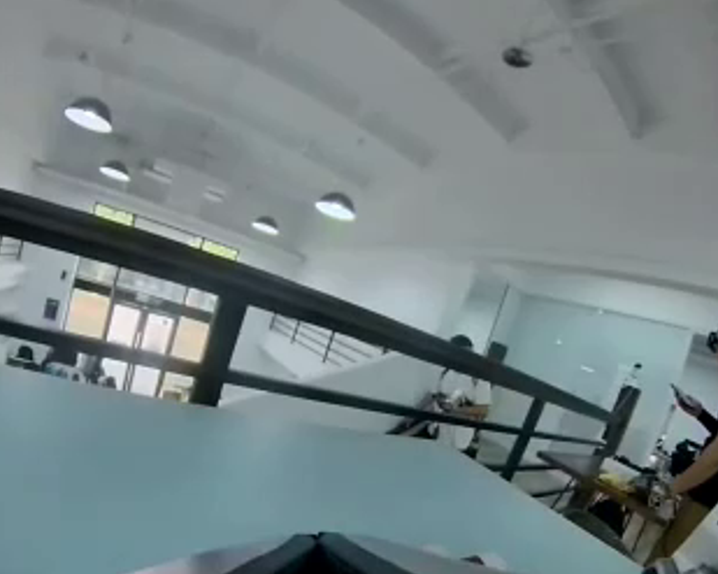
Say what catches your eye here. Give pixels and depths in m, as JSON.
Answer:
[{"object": "dark railing", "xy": [45, 226], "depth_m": 0.473}]

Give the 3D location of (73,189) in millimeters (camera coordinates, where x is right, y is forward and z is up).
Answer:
(-5217, 5378, 2060)

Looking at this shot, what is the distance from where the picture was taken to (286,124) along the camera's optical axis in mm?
4936

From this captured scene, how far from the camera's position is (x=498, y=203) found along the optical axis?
13.663ft

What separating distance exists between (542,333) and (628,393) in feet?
8.456

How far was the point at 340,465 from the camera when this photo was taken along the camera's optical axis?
0.547 metres

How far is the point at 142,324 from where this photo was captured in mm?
6177

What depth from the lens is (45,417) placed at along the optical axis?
33.1 cm

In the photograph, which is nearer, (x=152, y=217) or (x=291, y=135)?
(x=291, y=135)

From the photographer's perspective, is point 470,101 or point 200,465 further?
point 470,101

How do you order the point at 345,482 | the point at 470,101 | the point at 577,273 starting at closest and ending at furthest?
the point at 345,482
the point at 577,273
the point at 470,101

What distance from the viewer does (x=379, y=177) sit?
5760mm

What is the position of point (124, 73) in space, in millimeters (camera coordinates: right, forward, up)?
(-3123, 4049, 3142)

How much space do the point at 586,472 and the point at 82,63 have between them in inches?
261.50

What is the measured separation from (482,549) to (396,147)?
509.3cm

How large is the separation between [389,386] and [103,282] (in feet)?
19.646

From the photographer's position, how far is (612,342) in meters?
4.178

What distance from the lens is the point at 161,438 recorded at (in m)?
0.414
